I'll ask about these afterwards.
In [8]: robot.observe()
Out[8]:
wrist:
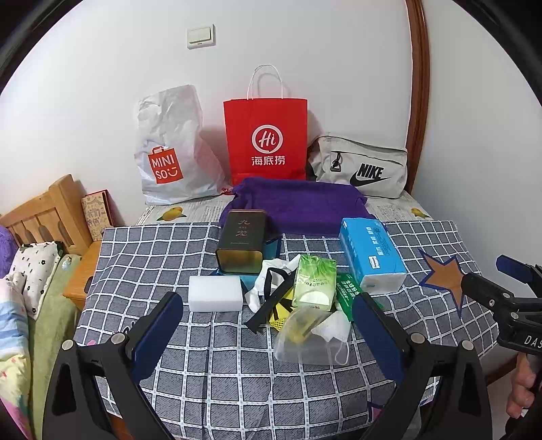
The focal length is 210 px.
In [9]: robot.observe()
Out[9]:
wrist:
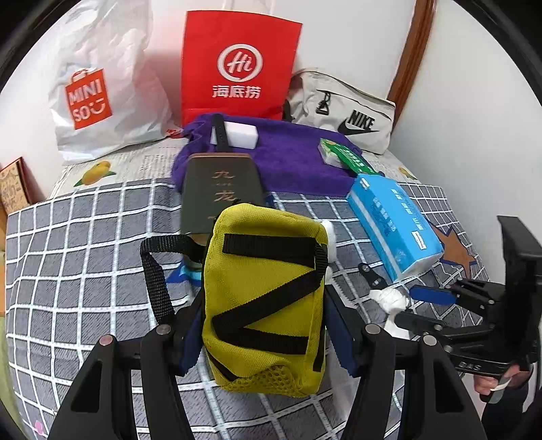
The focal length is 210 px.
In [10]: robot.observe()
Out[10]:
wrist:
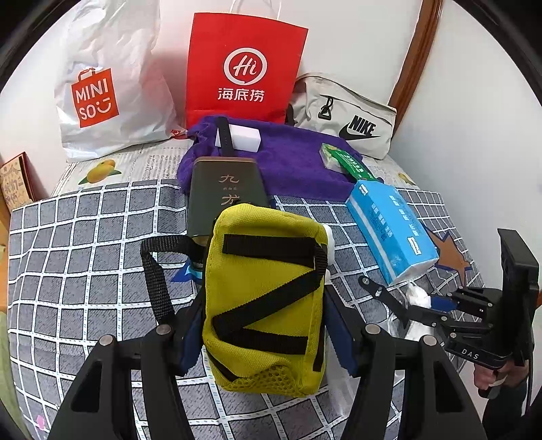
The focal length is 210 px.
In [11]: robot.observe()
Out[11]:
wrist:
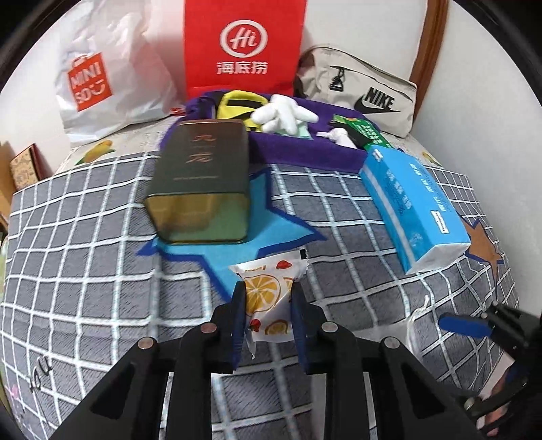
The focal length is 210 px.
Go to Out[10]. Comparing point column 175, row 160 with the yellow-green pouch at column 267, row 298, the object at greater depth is point column 175, row 160.
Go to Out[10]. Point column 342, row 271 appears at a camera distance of 241 millimetres.
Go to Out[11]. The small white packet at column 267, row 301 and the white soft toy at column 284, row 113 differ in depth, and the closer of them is the small white packet.
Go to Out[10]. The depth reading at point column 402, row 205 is 269 millimetres.
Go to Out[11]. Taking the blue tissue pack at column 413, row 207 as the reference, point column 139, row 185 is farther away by 30 millimetres.
